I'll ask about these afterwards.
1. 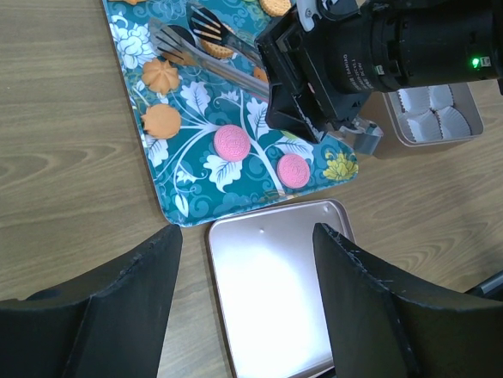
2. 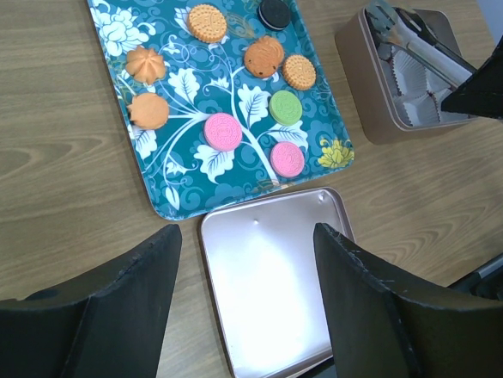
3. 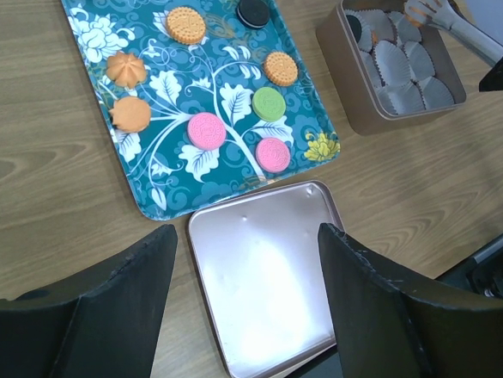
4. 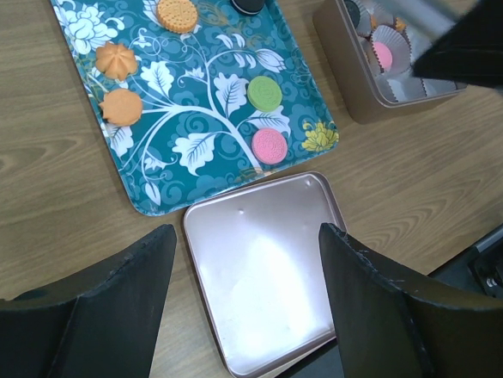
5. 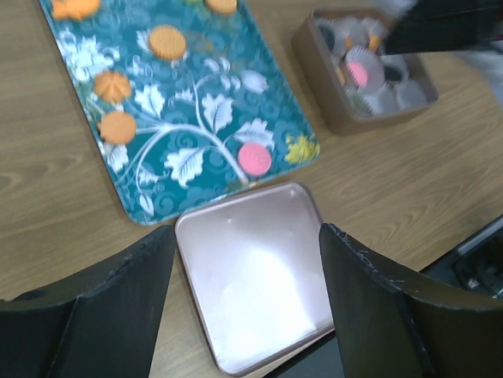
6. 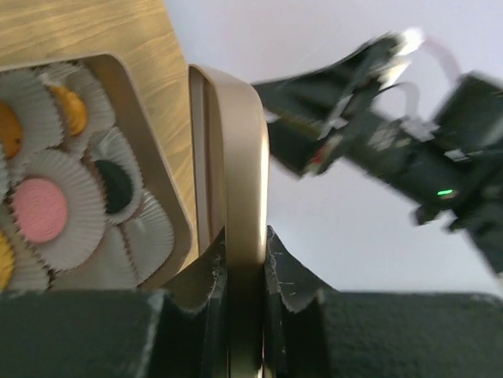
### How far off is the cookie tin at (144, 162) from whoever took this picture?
30.7 cm.

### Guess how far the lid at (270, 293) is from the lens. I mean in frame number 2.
36.4 cm.

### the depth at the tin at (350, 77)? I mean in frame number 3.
45.9 cm.

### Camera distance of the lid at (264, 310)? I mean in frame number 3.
36.1 cm.

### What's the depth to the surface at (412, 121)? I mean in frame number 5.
56.2 cm.

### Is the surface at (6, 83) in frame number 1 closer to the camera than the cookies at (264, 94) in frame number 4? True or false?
True.

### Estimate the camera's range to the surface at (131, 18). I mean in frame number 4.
37.7 cm.

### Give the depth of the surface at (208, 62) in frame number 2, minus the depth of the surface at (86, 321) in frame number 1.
33.2 cm.

